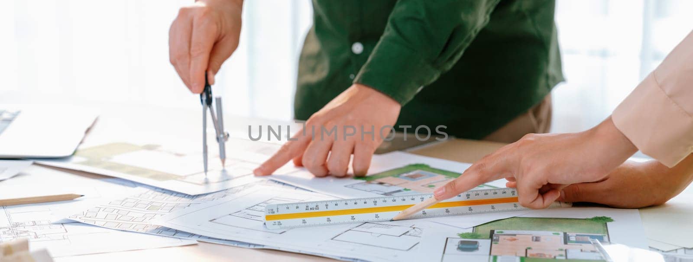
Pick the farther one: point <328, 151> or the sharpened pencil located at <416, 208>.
point <328, 151>
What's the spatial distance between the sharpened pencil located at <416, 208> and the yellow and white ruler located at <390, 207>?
32 millimetres
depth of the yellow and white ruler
936 millimetres
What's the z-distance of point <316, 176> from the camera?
1108 millimetres
